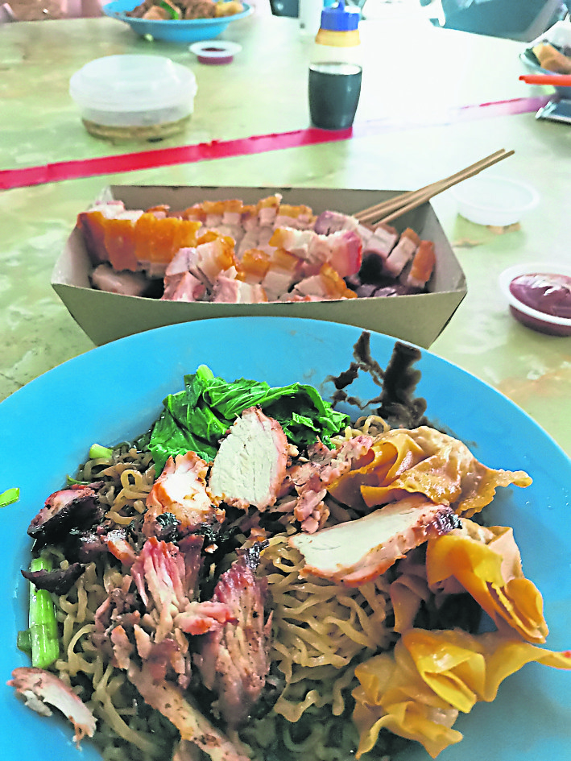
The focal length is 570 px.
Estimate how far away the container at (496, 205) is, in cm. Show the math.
Edges: (453, 196), (539, 201)
True size ≈ 6.8 cm
Size in the image = √((539 - 453)² + (201 - 196)²) = 86 px
Depth = focal length · true size / size in the image = 570 · 6.8 / 86 = 45.1 cm
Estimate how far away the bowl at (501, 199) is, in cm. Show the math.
Edges: (454, 199), (539, 199)
True size ≈ 6.8 cm
Size in the image = 539 - 454 = 85 px
Depth = focal length · true size / size in the image = 570 · 6.8 / 85 = 45.6 cm
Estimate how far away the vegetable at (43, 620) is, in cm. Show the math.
Edges: (36, 558), (45, 668)
True size ≈ 3.9 cm
Size in the image = √((45 - 36)² + (668 - 558)²) = 110 px
Depth = focal length · true size / size in the image = 570 · 3.9 / 110 = 20.2 cm
